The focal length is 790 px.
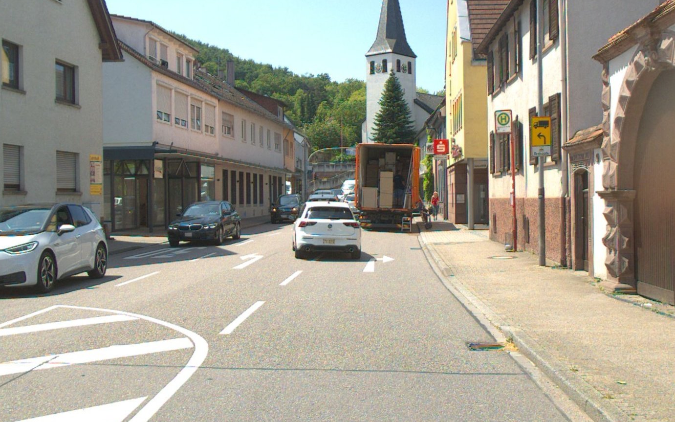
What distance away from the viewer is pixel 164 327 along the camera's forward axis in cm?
942

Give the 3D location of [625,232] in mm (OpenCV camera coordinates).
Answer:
(5032, 353, 13709)

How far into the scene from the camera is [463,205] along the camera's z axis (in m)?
41.3

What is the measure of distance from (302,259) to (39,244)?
25.6ft

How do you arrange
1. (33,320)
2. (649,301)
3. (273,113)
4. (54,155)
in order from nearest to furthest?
(33,320)
(649,301)
(54,155)
(273,113)

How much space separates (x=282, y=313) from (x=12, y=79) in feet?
55.2

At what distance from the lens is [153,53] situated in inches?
1469

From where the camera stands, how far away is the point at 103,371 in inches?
276

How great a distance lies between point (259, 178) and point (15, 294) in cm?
4291

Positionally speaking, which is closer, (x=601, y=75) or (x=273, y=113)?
(x=601, y=75)

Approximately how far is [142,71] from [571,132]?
22.9 metres

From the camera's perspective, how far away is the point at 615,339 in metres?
8.31

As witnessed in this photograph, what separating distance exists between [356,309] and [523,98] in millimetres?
12314

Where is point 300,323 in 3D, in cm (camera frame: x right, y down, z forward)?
(-45, 134, 987)

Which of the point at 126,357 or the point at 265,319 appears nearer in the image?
the point at 126,357

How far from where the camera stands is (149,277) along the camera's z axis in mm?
16165

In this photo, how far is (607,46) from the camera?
13998 millimetres

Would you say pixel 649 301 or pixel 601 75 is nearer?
pixel 649 301

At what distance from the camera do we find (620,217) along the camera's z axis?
13.7m

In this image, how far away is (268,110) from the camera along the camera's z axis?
215 ft

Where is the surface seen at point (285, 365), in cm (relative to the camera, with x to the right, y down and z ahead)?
(-48, 137, 737)

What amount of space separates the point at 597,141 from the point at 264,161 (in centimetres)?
4380

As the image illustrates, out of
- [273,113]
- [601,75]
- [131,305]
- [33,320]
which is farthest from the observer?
[273,113]
